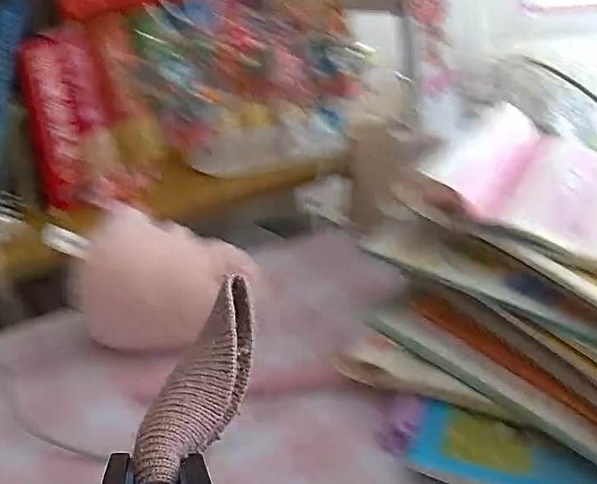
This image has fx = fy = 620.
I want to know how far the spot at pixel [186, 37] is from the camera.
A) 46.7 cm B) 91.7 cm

A) 46.7 cm

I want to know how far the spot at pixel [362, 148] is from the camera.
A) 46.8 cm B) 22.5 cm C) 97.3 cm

A) 46.8 cm

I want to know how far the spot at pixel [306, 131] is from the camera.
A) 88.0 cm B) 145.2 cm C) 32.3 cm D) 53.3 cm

D) 53.3 cm

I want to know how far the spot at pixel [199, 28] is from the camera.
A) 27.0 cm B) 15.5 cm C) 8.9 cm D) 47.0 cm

D) 47.0 cm

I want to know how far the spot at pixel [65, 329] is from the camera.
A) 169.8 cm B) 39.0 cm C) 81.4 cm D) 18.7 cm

B) 39.0 cm

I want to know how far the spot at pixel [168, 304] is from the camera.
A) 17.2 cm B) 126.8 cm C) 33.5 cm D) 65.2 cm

C) 33.5 cm

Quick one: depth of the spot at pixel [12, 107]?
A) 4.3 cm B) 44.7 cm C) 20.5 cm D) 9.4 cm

B) 44.7 cm

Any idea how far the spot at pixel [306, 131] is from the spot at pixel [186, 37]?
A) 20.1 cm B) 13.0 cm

B) 13.0 cm

